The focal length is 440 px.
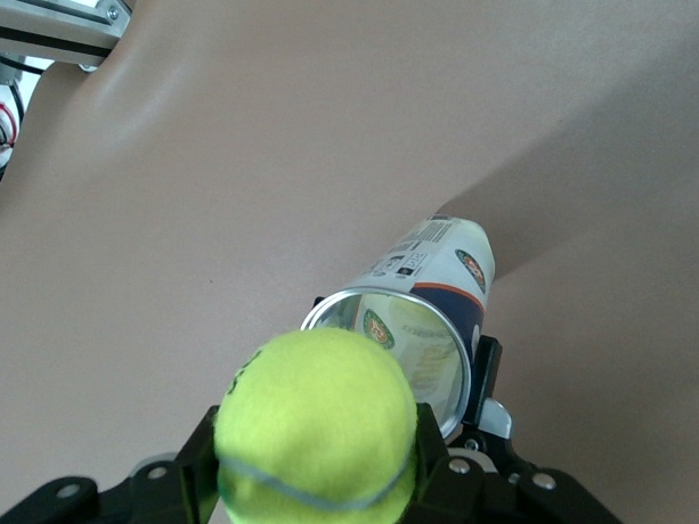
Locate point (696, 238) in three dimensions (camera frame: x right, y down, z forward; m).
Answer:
(0.243, -0.016, 0.306)

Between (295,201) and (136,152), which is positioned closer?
(295,201)

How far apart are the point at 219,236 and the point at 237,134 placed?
0.335ft

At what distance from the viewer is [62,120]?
0.47 metres

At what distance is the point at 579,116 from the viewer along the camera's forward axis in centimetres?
31.1

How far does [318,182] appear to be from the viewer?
15.44 inches

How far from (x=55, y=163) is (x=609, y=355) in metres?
0.59

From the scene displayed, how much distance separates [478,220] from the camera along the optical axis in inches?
13.92

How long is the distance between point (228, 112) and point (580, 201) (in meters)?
0.31

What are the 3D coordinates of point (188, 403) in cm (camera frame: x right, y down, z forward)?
(-19.0, 16.8, 52.0)

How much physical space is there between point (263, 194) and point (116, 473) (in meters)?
0.47

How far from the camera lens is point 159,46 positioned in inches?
16.08

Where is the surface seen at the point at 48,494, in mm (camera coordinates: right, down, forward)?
(-70, 54, 101)

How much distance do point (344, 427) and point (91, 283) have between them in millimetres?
507

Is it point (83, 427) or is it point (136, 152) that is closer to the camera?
point (136, 152)

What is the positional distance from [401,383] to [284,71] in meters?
0.32

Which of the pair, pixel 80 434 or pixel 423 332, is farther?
pixel 80 434

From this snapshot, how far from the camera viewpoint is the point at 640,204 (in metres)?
0.31

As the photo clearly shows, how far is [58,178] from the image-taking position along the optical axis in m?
0.50

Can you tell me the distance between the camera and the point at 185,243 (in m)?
0.46

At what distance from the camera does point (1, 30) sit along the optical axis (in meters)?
0.34

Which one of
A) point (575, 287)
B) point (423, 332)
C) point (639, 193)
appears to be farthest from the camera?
point (575, 287)

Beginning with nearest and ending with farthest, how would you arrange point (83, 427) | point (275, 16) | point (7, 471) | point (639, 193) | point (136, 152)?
point (639, 193) < point (275, 16) < point (136, 152) < point (83, 427) < point (7, 471)
